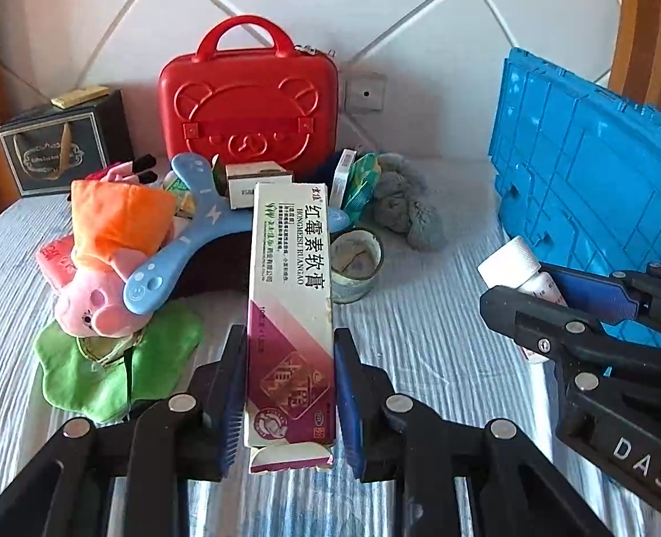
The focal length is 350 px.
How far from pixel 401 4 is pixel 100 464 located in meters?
0.614

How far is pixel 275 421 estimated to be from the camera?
10.6cm

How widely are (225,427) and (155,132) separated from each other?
0.610 m

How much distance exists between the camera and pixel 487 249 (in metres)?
0.435

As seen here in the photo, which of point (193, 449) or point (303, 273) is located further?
point (303, 273)

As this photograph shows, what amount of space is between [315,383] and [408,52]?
0.554 m

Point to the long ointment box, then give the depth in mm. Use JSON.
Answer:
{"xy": [291, 296], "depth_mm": 127}

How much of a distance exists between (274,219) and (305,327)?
0.151 ft

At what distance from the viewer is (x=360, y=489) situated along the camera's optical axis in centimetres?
20.7

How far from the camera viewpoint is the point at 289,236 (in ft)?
0.449

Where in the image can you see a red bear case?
(249, 95)

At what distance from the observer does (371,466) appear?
2.80 inches

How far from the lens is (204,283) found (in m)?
0.333

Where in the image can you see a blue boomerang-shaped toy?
(179, 239)

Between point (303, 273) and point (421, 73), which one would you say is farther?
point (421, 73)

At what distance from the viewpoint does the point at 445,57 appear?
1.616 ft

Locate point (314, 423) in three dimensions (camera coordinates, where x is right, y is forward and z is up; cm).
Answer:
(-0.4, 10.7, -5.1)

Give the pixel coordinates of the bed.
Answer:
(431, 335)

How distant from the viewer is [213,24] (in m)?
0.425

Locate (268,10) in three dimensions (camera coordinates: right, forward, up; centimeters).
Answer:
(-8.2, 42.1, 39.0)
